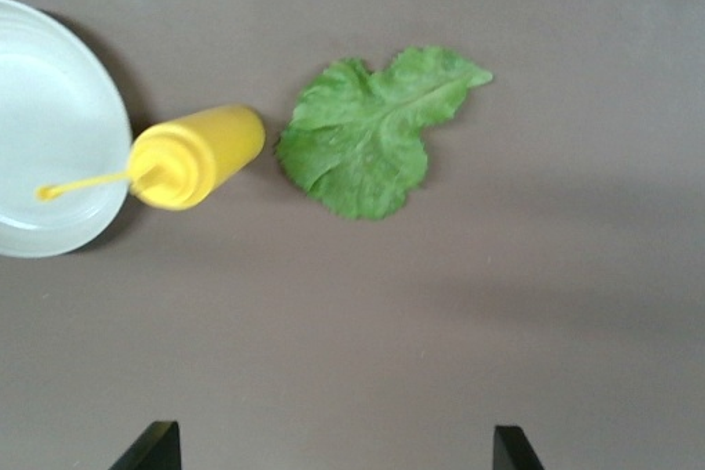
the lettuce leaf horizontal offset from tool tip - right 0.9 cm
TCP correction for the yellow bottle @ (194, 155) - left 8.6 cm; up 9.2 cm
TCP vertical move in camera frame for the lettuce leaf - up
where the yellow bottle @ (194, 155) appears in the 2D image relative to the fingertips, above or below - above
